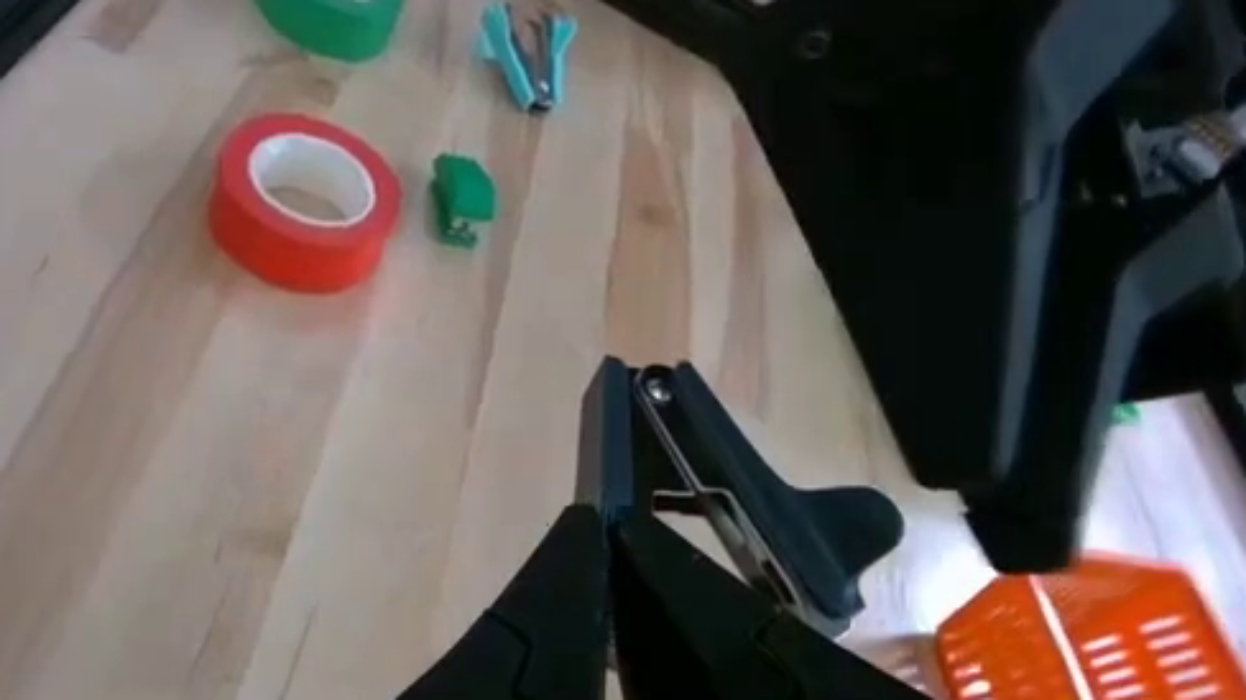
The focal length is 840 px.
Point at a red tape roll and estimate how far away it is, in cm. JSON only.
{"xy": [312, 251], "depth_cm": 27.2}
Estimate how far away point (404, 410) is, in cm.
27.8
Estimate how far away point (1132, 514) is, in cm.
46.0
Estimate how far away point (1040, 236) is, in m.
0.112
